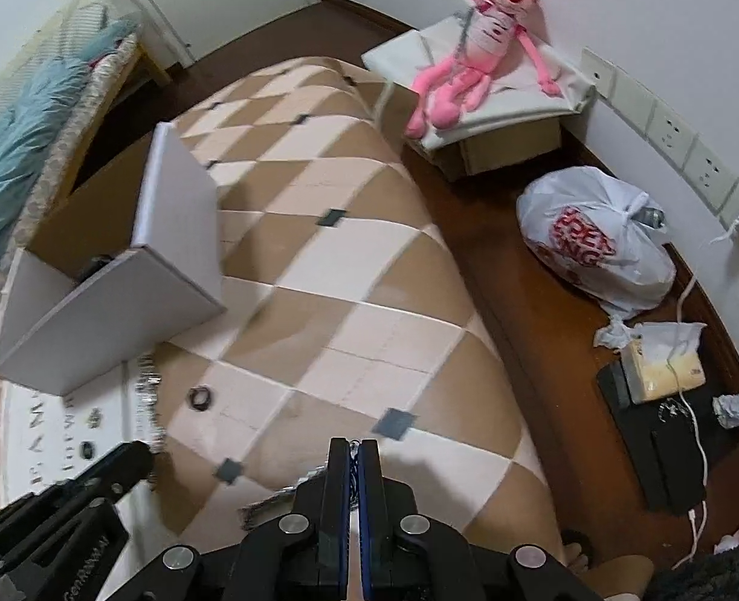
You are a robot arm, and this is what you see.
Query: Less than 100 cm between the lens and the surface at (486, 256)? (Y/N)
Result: Y
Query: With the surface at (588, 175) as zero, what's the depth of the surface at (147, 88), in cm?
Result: 125.4 cm
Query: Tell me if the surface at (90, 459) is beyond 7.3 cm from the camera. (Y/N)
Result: Y
